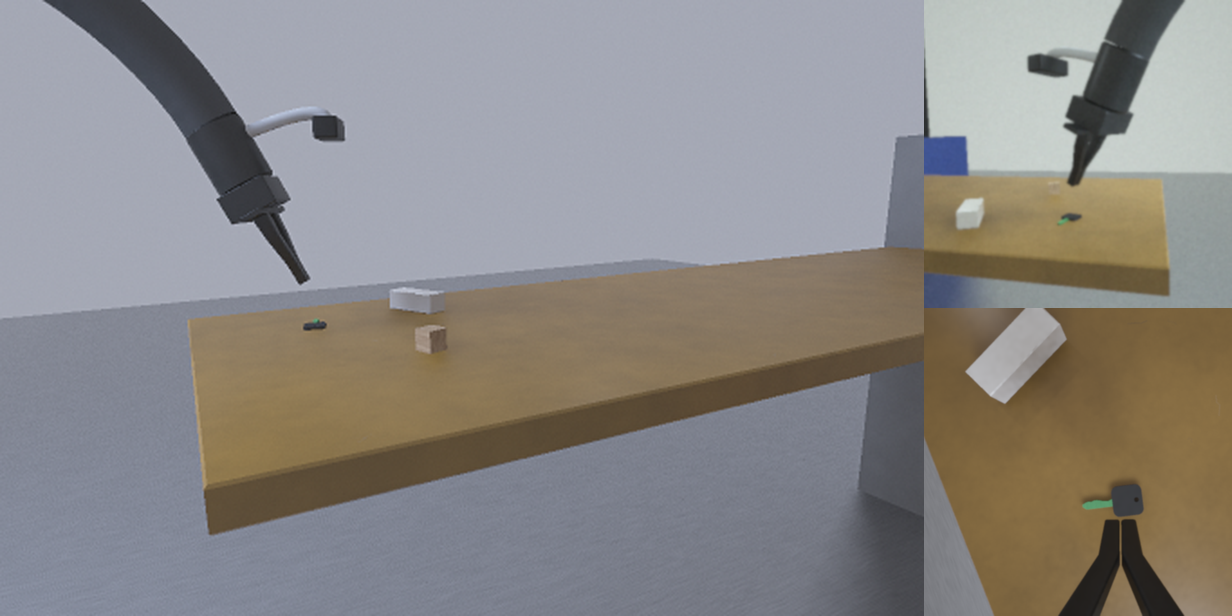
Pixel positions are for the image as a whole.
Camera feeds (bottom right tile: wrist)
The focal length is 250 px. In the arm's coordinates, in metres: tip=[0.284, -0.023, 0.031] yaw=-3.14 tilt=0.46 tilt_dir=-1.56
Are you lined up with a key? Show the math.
Key: at (1121, 501)
Spot straight below the gripper: (1120, 511)
Error right in the picture ≈ 0.000 m
Error up in the picture ≈ 0.008 m
Picture right, in the arm's axes = (cos(yaw), sin(yaw)) = (cos(-3.14), sin(-3.14)) = (-1.000, -0.002)
Picture up, in the arm's axes = (-sin(yaw), cos(yaw)) = (0.002, -1.000)
Move = error right × picture right + error up × picture up = 0.000 × (-1.000, -0.002) + 0.008 × (0.002, -1.000) = (0.000, -0.008) m
New position = tip + move = (0.284, -0.023) + (0.000, -0.008) = (0.284, -0.031) m
Distance to move = √(0.000² + (-0.008)²) = 0.008 m
Lined up (within 0.02 m)? 0.008 < 0.02, so yes
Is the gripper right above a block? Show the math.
Block: at (1017, 353)
Spot straight below the gripper: (1120, 511)
Error right in the picture ≈ -0.077 m
Error up in the picture ≈ 0.122 m
Picture right, in the arm's axes = (cos(yaw), sin(yaw)) = (cos(-3.14), sin(-3.14)) = (-1.000, -0.002)
Picture up, in the arm's axes = (-sin(yaw), cos(yaw)) = (0.002, -1.000)
Move = error right × picture right + error up × picture up = -0.077 × (-1.000, -0.002) + 0.122 × (0.002, -1.000) = (0.077, -0.122) m
New position = tip + move = (0.284, -0.023) + (0.077, -0.122) = (0.361, -0.145) m
Distance to move = √(0.077² + (-0.122)²) = 0.144 m
Lined up (within 0.02 m)? 0.144 ≥ 0.02, so no
